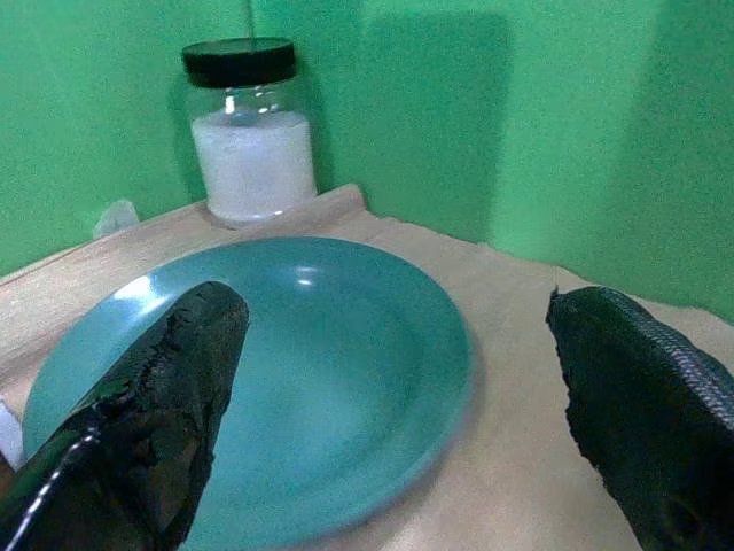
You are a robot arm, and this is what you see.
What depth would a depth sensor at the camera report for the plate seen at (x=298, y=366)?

Around 26.1 cm.

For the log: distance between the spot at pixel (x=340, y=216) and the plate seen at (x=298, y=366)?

About 19.9 cm apart.

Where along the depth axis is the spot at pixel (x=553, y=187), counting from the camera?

33.0 cm, roughly.

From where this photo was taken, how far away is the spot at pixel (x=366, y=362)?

Depth: 25.6 cm.

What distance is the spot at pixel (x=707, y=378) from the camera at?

Around 6.5 cm.

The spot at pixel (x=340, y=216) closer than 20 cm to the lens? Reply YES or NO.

NO

